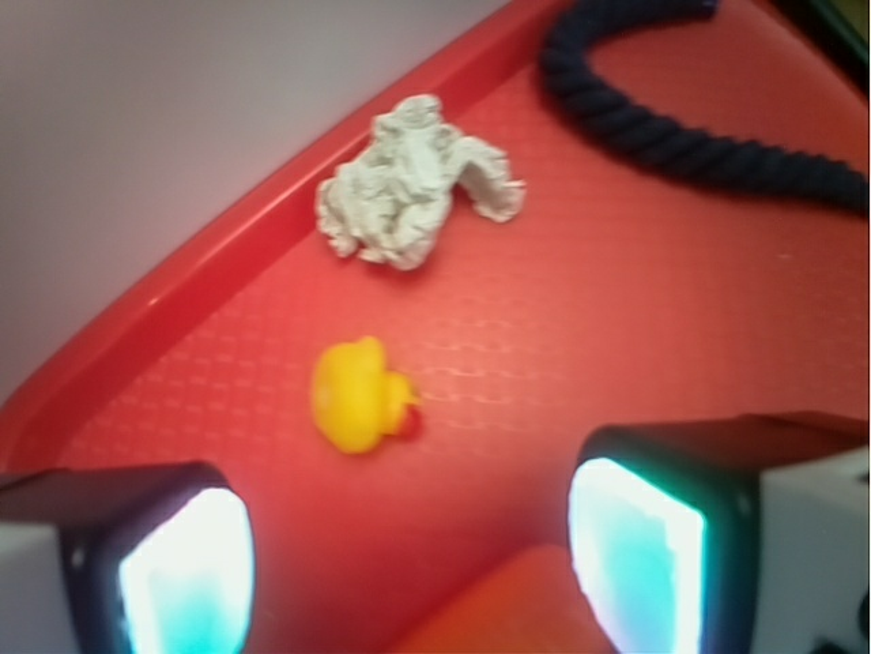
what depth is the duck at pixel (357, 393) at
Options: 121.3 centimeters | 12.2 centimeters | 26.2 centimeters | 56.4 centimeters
12.2 centimeters

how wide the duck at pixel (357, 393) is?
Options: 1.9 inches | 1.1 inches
1.1 inches

